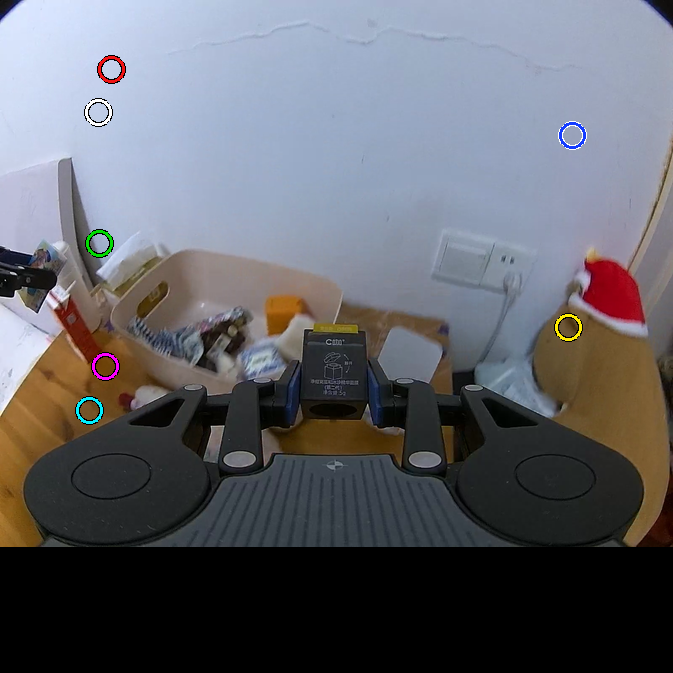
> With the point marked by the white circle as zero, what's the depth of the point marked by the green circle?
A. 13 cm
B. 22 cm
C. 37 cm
B
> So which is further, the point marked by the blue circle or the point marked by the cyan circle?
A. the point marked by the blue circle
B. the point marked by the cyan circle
B
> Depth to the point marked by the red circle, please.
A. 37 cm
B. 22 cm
A
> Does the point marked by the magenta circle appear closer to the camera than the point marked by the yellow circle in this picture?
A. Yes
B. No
B
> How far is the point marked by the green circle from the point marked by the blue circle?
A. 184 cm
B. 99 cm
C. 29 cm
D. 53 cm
B
